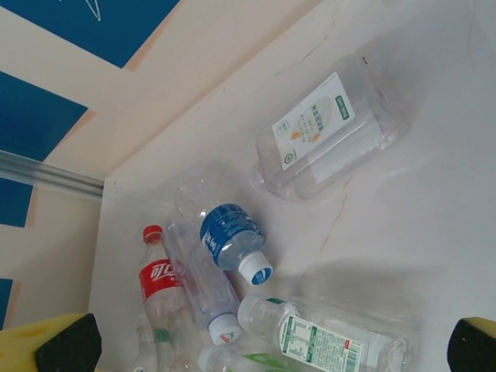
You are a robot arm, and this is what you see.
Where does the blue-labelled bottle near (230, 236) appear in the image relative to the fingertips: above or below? In the image, the blue-labelled bottle near (230, 236) is above the fingertips.
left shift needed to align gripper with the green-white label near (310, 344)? nope
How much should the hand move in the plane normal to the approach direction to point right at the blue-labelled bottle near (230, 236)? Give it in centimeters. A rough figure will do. To center the blue-labelled bottle near (230, 236) on the tool axis, the gripper moves 4 cm to the left and 13 cm down.
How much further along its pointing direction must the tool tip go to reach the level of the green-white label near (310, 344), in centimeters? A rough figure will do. In the gripper's forward direction, the gap from the tips to the green-white label near (310, 344) measures 12 cm.
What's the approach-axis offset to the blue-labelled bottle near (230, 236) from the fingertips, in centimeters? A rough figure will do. Projected onto the approach axis, the distance from the fingertips to the blue-labelled bottle near (230, 236) comes to 25 cm.
